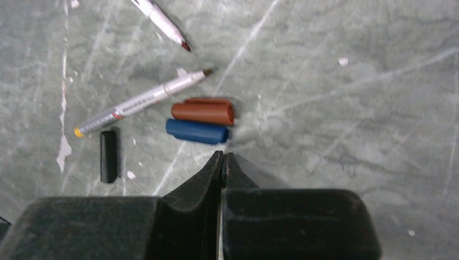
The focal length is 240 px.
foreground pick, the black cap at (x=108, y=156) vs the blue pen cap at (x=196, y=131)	blue pen cap
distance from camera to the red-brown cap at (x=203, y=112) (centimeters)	14
